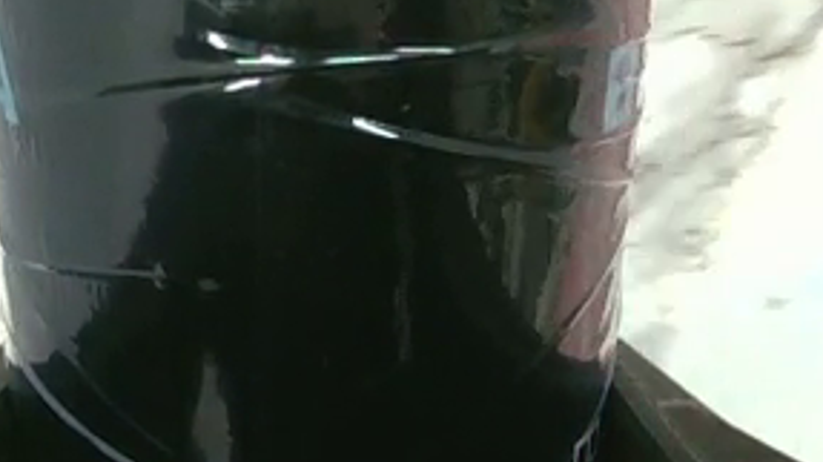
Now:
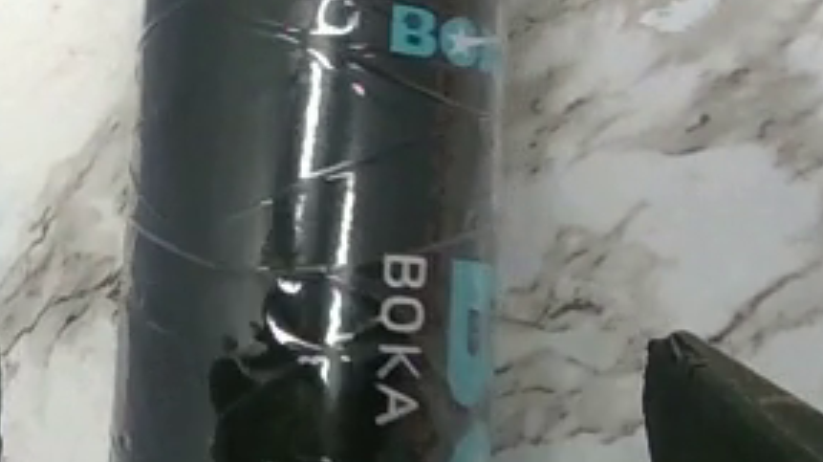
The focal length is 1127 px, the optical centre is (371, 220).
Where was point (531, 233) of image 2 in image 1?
hidden
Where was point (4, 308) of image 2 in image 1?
out of view
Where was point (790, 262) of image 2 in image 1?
hidden
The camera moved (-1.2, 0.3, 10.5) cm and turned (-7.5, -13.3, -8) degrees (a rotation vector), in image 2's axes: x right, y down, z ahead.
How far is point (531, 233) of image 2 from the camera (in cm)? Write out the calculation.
Match in image 1: hidden, so can't triangulate
Depth by eye: about 22.4 cm
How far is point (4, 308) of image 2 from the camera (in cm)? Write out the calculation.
Match in image 1: out of view, so can't triangulate
Depth by eye: about 26.5 cm
